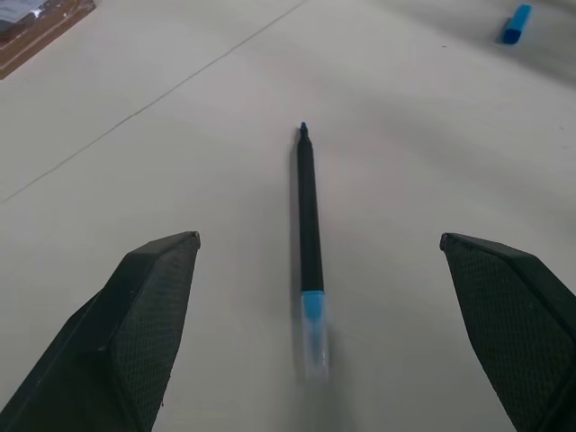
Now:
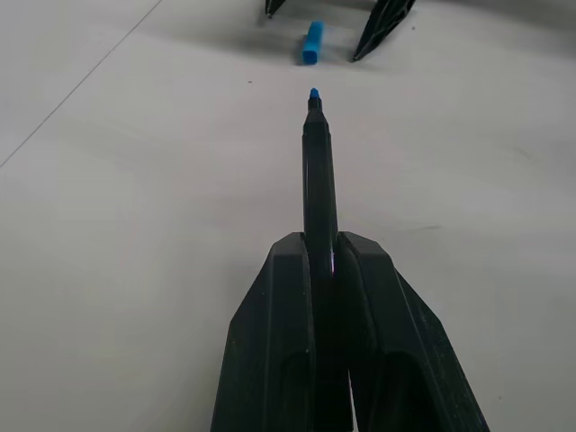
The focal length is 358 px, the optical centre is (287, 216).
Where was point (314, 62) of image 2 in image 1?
[515, 41]
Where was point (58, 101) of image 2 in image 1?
[259, 22]
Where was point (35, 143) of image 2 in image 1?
[234, 51]
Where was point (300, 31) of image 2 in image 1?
[501, 9]
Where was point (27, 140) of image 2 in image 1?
[227, 48]
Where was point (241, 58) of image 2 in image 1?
[436, 23]
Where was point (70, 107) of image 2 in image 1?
[268, 29]
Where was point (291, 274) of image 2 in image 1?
on the gripper
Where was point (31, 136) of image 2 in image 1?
[232, 45]
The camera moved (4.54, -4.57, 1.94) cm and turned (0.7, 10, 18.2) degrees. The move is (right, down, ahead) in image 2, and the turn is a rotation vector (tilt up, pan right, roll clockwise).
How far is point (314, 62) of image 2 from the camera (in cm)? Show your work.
Same point in image 1: (515, 41)
Lens distortion: small
Without the rotation = (515, 41) rotated by (-0.7, -10, -18.2) degrees = (377, 11)
Disparity in x = 377 − 314 = 63 px
Pixels from centre = 377 − 287 = 90 px
Depth = (focal length × move right − pixels from centre × move ahead) ÷ disparity = (358 × 4.54 − 90 × 1.94) ÷ 63 = (1625.32 − 174.6) ÷ 63 = 1450.72 ÷ 63 = 23.0 cm
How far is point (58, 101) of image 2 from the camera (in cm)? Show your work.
Same point in image 1: (259, 22)
Lens distortion: small
Without the rotation = (259, 22) rotated by (-0.7, -10, -18.2) degrees = (134, 48)
Disparity in x = 134 − 58 = 76 px
Pixels from centre = 134 − 287 = -153 px
Depth = (focal length × move right − pixels from centre × move ahead) ÷ disparity = (358 × 4.54 − (-153) × 1.94) ÷ 76 = (1625.32 − (-296.82)) ÷ 76 = 1922.14 ÷ 76 = 25.3 cm
